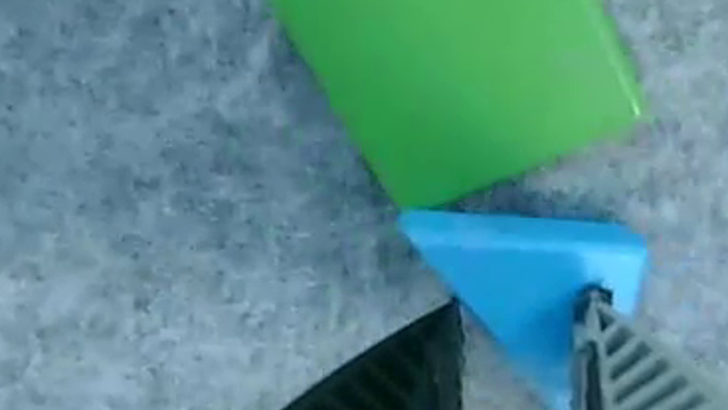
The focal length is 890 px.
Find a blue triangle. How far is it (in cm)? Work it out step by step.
Pixel: (529, 272)
Edges: (479, 320), (596, 222)
Apparent size = sqrt((596 - 479)^2 + (320 - 222)^2) = 153 px
Real size: about 2.1 cm
Distance from the camera = focal length * real size / apparent size = 890 * 2.1 / 153 = 12.2 cm
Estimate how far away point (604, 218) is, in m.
0.127
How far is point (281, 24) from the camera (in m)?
0.119
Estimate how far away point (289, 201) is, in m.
0.128
